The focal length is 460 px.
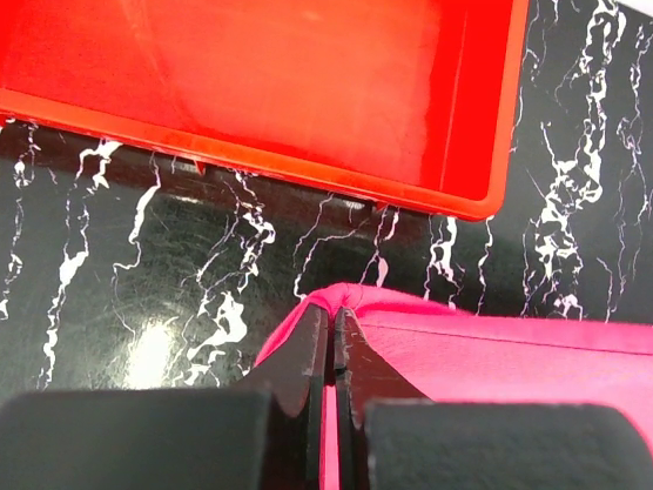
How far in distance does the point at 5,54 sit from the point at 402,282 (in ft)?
1.17

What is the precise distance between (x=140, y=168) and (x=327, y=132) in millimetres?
153

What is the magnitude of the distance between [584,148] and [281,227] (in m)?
0.30

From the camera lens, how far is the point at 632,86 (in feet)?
1.50

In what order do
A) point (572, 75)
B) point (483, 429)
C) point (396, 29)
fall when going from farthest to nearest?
point (572, 75) → point (396, 29) → point (483, 429)

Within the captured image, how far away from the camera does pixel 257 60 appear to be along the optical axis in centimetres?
38.7

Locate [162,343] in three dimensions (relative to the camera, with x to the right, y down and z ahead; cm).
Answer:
(-12.5, 7.6, 35.0)

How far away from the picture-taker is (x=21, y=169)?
351 millimetres

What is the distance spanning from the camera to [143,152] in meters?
0.37

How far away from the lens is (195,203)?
0.37 meters

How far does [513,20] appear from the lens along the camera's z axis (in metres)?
0.35

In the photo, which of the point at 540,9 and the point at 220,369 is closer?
the point at 220,369

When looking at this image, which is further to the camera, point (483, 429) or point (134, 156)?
point (134, 156)

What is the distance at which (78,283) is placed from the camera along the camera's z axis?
34.7 cm

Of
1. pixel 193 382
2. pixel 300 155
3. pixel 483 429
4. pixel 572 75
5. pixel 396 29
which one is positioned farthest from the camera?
pixel 572 75

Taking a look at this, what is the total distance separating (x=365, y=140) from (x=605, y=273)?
26.0 cm

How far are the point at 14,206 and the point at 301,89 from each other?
23.9cm

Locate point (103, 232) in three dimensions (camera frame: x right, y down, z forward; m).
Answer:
(-0.171, -0.010, 0.355)

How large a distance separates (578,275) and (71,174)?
44.3 centimetres

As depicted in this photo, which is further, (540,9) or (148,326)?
(540,9)

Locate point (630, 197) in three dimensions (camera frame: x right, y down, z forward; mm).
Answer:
(297, -46, 438)

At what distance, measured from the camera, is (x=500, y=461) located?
0.03 m

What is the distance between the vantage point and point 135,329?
1.143 feet
